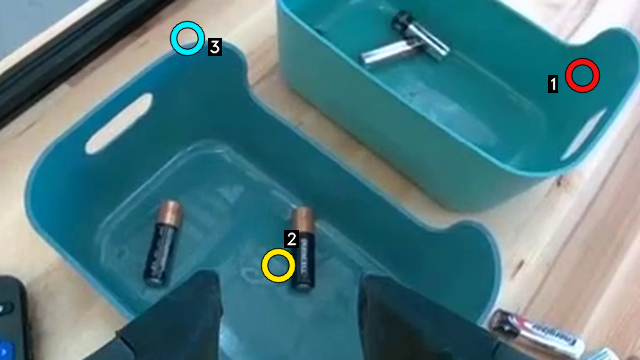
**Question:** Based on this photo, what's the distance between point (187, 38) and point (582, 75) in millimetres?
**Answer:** 268 millimeters

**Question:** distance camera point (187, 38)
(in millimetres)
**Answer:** 387 millimeters

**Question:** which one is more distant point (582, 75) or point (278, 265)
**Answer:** point (582, 75)

